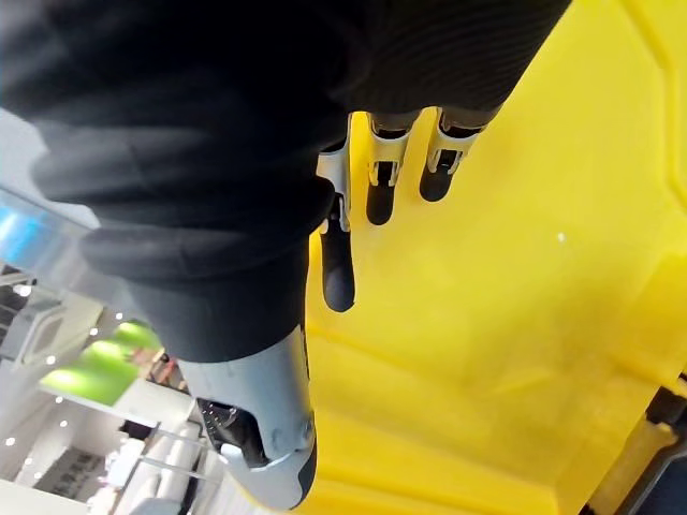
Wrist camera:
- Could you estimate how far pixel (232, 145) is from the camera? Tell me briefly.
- Approximately 4.4cm.
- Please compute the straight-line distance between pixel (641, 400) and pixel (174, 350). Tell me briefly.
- It comes to 27.3cm.
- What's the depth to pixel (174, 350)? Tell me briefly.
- Its depth is about 6.6cm.
